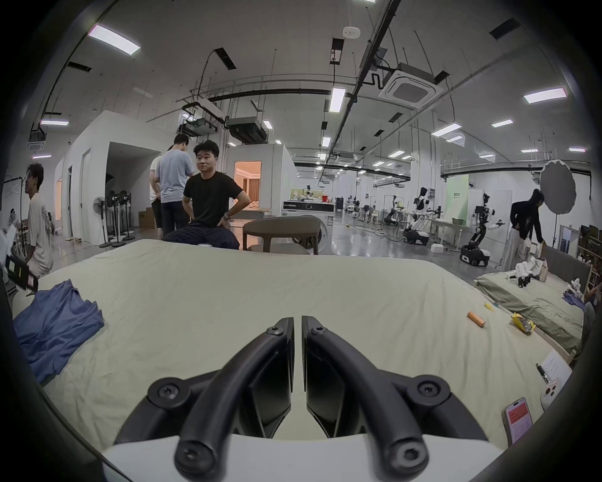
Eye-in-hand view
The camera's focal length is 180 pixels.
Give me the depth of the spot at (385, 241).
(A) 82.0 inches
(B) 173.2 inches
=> B
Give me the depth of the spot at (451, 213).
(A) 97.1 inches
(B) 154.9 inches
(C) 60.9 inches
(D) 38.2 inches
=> B
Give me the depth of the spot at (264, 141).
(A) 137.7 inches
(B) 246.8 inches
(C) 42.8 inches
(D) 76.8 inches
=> B
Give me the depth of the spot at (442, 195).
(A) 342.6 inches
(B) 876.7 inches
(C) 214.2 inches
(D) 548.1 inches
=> C
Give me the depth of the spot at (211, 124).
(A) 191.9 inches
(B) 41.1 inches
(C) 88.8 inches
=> A
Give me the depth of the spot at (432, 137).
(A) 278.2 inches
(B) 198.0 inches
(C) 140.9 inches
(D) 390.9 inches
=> B
